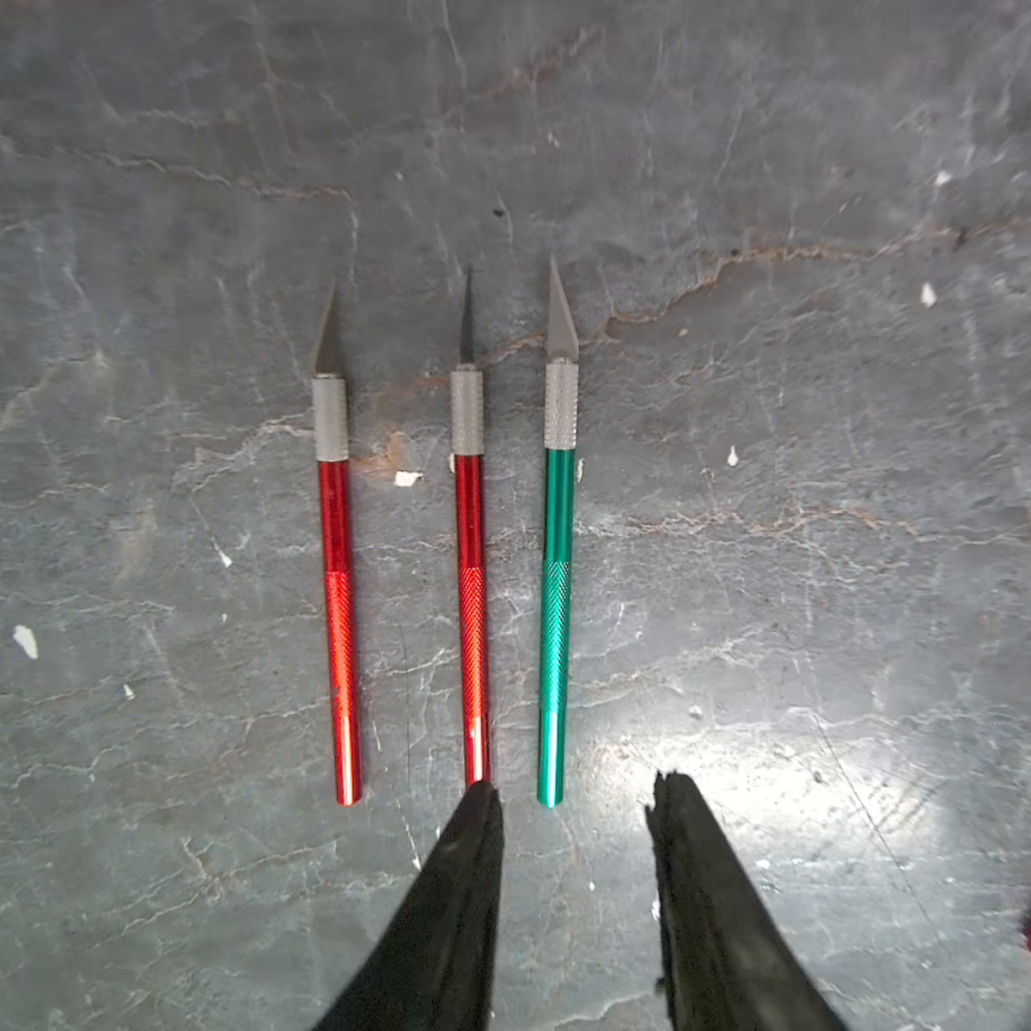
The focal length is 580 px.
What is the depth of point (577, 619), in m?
0.16
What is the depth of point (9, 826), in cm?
18.5
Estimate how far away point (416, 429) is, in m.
0.15
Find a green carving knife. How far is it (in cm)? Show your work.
Pixel: (559, 324)
Edge pixels: (553, 806), (563, 288)
Apparent size = √((563 - 553)² + (806 - 288)²) = 518 px
Actual size ≈ 13.1 cm
Distance = focal length · actual size / apparent size = 580 · 13.1 / 518 = 14.7 cm
